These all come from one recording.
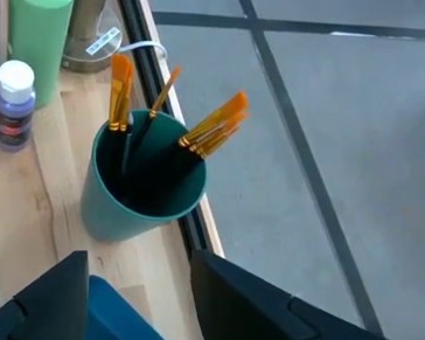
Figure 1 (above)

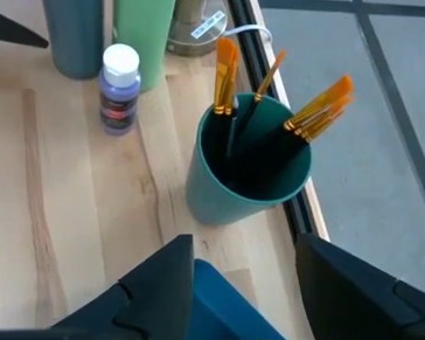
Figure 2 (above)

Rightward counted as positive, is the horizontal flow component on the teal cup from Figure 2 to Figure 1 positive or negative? Negative
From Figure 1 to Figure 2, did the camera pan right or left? Left
